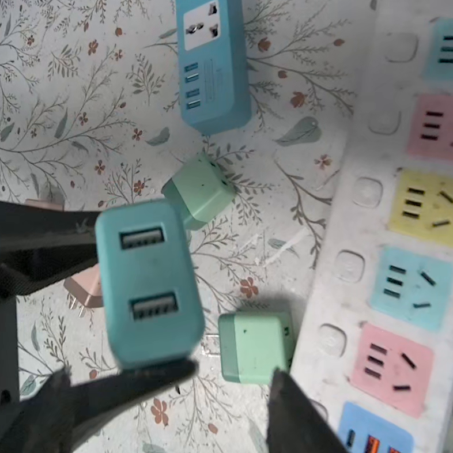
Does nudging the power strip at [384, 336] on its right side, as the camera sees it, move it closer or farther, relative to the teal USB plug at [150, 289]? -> Closer.
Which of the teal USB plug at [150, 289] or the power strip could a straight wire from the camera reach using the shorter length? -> The teal USB plug.
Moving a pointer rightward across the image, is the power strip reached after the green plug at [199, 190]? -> Yes.
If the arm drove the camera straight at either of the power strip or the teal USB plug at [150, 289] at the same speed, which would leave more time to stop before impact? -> The power strip.
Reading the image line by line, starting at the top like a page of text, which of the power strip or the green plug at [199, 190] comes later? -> The power strip.
